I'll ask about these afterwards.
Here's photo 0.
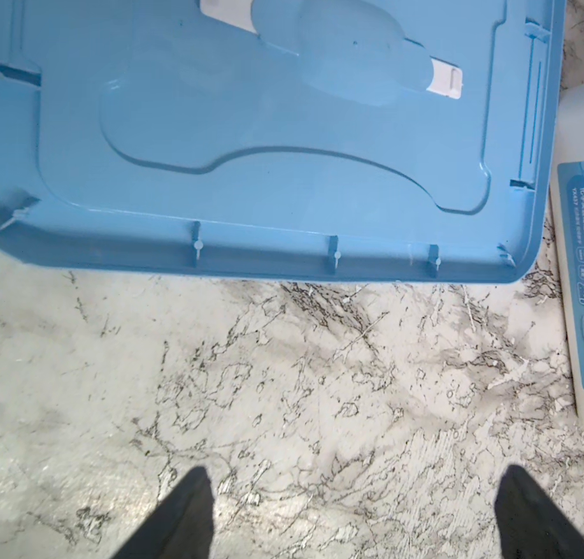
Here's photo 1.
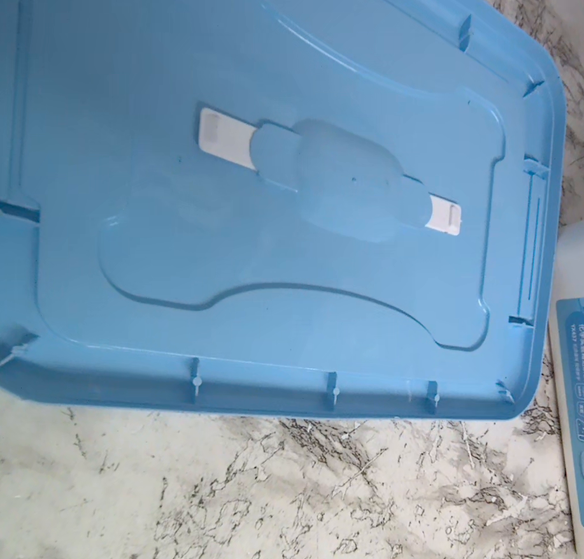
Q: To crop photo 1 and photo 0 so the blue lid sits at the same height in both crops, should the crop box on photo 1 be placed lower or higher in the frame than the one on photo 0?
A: lower
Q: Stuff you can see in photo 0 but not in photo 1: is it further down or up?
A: down
